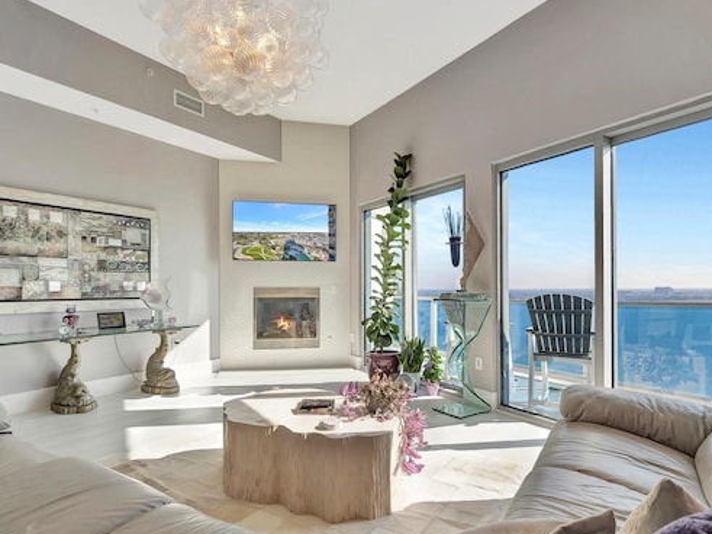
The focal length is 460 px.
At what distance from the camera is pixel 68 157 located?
4.43m

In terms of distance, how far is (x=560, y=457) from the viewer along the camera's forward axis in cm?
173

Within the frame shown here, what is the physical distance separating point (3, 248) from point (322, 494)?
3572 mm

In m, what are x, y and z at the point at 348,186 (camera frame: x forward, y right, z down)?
(6.32, -0.10, -1.09)

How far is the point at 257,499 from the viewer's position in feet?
7.50

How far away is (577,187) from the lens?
11.6 feet

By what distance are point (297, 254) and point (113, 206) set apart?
2254 mm

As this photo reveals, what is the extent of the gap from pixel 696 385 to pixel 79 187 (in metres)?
5.33

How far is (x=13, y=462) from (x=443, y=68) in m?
4.63

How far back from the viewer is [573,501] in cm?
136

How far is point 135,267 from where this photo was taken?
16.3ft

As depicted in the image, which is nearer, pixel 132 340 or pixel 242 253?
pixel 132 340

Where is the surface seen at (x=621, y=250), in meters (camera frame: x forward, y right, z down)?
(3.23, 1.87, -0.11)

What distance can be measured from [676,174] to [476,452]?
2196mm

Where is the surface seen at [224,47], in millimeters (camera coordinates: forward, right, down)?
(2528, -707, -1174)

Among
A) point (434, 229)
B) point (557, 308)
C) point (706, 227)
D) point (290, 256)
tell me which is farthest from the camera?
point (290, 256)

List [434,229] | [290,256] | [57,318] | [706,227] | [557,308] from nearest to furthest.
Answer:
[706,227]
[557,308]
[57,318]
[434,229]
[290,256]

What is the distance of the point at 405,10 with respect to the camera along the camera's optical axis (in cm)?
370

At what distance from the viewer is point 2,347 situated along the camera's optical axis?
390 centimetres

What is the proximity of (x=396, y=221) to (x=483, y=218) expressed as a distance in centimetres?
115

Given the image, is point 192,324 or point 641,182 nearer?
point 641,182

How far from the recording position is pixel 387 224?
5.17 metres

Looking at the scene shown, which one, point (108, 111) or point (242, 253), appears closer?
point (108, 111)
